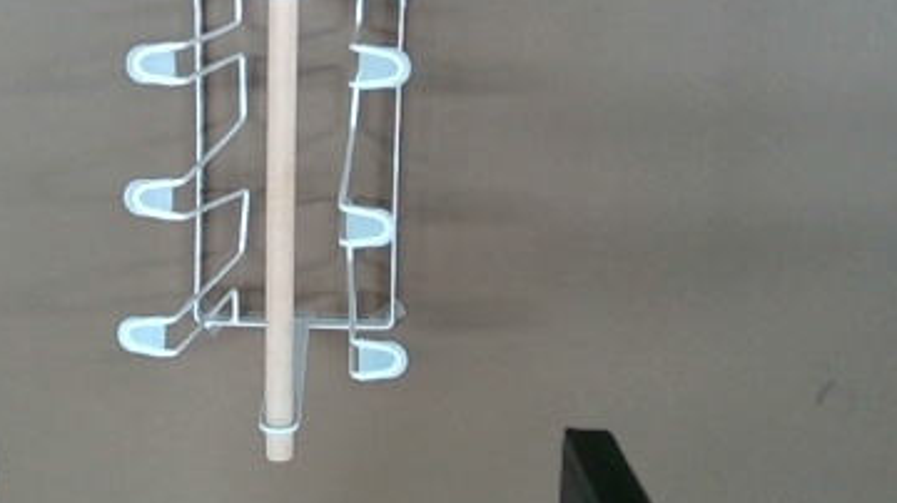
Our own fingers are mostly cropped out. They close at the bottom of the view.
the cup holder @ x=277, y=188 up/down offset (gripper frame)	up by 6mm
